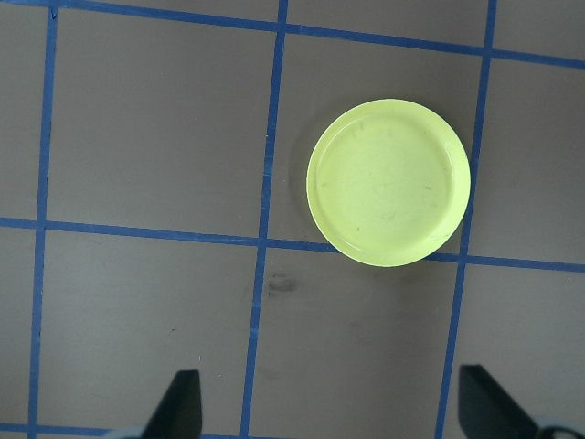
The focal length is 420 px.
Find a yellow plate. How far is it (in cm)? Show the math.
Pixel: (388, 173)
Endpoints: (388, 100), (388, 265)
Size in pixels = 265 - 100 = 165 px
True size ≈ 18.3 cm
Depth = focal length × true size / size in pixels = 420 × 18.3 / 165 = 46.6 cm
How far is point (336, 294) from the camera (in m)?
0.493
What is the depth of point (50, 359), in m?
0.479
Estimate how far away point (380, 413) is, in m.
0.511
